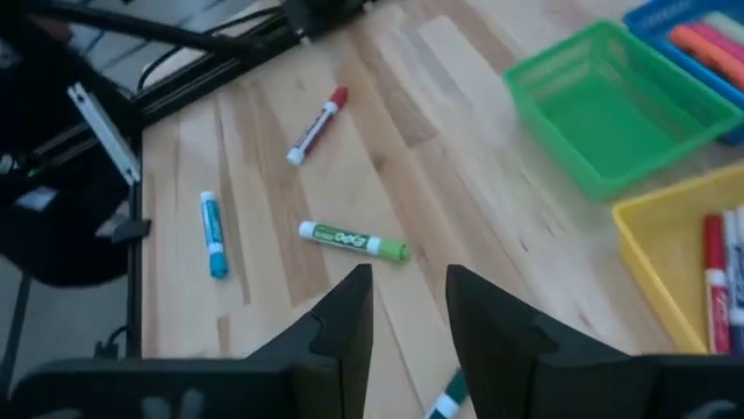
**Question:** After rotating the frame by 180°, which direction from the light-blue marker located at [210, 208], left or right, would you look to find the green marker located at [391, 249]?
1) left 2) right
**Answer:** 1) left

**Question:** Reading the objects left to right like words in a sentence, does the green marker located at [391, 249] come after or before the light-blue marker located at [210, 208]?
1) before 2) after
**Answer:** 2) after

